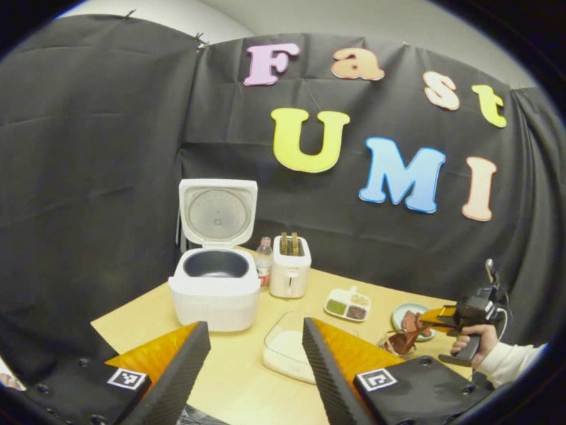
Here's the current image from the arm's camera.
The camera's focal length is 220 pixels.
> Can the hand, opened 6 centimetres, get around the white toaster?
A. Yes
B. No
B
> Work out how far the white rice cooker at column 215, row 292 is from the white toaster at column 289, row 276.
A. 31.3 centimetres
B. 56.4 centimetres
A
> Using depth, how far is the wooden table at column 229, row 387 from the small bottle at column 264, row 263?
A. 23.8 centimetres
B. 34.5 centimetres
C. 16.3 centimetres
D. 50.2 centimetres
D
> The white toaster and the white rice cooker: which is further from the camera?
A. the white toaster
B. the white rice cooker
A
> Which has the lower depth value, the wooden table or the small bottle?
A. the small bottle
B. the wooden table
B
